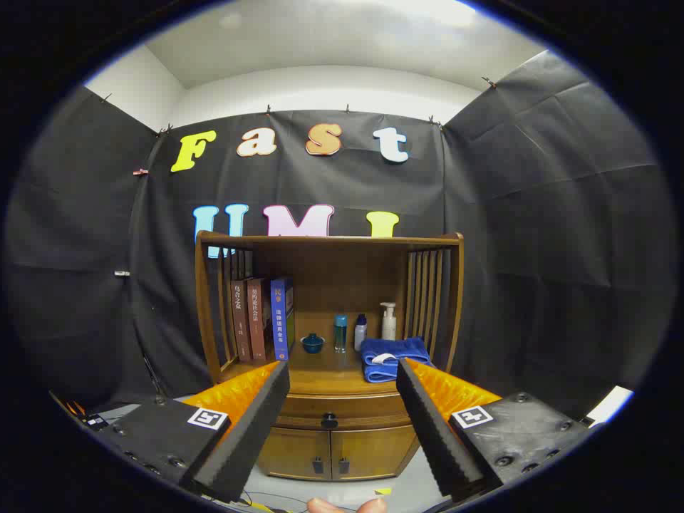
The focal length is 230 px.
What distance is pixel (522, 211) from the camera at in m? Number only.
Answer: 0.703
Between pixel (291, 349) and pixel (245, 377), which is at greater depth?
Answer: pixel (291, 349)
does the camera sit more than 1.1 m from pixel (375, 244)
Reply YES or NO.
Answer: NO.
